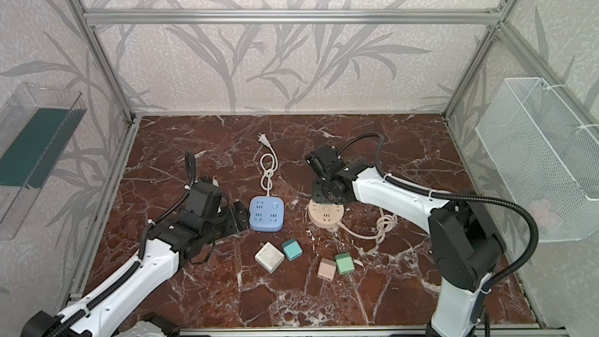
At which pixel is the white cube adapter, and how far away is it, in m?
(269, 257), 0.867 m
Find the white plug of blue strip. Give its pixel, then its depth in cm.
(262, 138), 114.4 cm
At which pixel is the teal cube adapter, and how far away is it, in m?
(293, 250), 0.893 m
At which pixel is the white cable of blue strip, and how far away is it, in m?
(268, 163), 1.102 m
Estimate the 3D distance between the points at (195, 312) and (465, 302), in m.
0.588
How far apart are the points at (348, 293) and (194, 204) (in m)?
0.470
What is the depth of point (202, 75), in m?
1.156
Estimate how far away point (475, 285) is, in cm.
51.2
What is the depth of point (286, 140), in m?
1.174
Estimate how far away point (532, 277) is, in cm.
89.2
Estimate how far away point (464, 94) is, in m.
1.171
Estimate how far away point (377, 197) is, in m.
0.625
